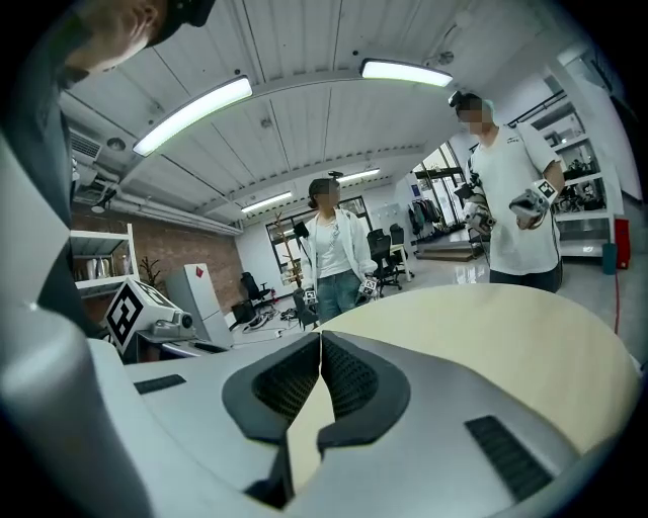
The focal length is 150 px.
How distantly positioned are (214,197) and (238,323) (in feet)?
10.065

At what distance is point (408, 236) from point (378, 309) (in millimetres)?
5104

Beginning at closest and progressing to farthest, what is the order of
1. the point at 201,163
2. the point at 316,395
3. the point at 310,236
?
the point at 316,395, the point at 310,236, the point at 201,163

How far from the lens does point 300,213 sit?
4.813m

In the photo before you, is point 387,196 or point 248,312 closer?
point 248,312

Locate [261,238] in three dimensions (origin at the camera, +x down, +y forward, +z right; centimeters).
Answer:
(-60.2, 470.7, -187.0)

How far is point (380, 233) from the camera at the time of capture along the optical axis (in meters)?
2.527

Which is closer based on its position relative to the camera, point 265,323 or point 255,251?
point 265,323

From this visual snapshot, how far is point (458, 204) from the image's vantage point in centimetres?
518.5

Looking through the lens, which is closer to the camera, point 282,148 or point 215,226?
point 282,148

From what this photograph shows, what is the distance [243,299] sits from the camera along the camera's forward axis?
13.848ft

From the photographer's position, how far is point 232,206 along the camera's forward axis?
142.43 inches

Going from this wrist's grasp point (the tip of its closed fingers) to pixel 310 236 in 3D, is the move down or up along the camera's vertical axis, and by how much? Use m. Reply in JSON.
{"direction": "up", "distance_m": 0.199}

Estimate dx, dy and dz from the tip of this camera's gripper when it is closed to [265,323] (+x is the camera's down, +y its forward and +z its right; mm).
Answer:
(1373, 2952, -1167)

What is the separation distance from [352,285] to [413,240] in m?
4.956

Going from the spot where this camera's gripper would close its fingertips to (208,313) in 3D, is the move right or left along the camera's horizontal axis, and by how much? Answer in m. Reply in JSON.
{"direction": "left", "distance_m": 1.749}

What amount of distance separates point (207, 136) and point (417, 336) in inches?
104.98

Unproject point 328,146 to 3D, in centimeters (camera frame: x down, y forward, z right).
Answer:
(-208.9, 252.2, 15.4)

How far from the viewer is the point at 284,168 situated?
2.841m

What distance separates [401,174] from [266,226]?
15.499ft

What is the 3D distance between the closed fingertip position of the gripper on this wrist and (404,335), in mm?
466

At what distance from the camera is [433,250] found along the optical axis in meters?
3.637

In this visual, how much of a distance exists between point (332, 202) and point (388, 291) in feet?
7.166

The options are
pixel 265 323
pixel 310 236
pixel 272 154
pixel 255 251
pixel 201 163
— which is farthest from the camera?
pixel 255 251

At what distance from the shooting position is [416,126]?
7.327 ft

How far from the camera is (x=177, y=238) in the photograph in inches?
94.58

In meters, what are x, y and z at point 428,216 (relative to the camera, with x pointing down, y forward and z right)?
(-1.437, 4.621, 3.779)
